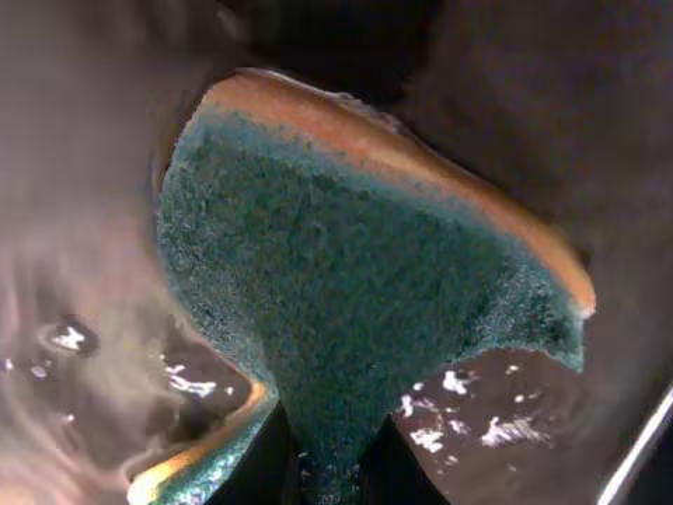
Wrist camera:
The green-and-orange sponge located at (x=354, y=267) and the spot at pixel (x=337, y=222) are 0.007 m apart.
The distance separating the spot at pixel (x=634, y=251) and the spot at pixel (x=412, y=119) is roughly 0.051 m.
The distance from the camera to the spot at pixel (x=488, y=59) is 0.071 m.
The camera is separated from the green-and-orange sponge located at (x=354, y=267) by 0.071 m.
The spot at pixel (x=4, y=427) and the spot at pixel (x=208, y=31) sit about 0.109 m from each other.
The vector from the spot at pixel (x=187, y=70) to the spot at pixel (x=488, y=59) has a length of 0.048 m.
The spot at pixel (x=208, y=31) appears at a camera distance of 0.070 m.
